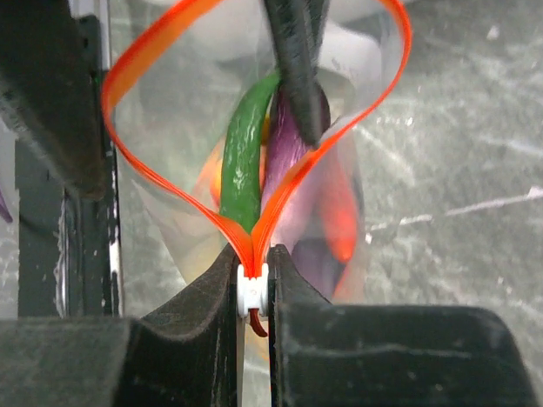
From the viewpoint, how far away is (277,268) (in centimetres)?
11.6

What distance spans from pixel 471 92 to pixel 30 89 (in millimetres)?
398

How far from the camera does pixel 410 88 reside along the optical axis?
0.396 m

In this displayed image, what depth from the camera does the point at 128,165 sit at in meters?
0.429

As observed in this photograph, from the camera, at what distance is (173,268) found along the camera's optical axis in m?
0.390

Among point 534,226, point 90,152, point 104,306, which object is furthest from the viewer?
point 104,306

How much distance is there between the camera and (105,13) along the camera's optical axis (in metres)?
0.489

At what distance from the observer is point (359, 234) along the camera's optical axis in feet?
1.206

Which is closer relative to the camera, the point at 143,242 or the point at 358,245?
the point at 358,245

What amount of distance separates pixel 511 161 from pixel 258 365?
12.26 inches

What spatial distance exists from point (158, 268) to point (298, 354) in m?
0.378

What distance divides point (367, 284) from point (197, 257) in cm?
16.8

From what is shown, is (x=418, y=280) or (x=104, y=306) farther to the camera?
(x=104, y=306)

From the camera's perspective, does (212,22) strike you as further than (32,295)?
No

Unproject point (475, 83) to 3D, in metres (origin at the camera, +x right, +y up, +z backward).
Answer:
(0.211, 0.124, -0.385)

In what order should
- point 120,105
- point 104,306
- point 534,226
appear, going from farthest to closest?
point 120,105, point 104,306, point 534,226

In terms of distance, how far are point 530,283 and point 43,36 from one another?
0.390 meters

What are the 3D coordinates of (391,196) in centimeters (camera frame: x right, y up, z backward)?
(11.8, 0.6, -37.1)

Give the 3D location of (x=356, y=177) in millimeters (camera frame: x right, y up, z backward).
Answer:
(86, 26, -382)

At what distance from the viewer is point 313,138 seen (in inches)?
4.23

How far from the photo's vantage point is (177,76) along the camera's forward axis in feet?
1.471

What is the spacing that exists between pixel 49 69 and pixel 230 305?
92 mm

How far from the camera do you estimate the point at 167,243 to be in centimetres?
39.7
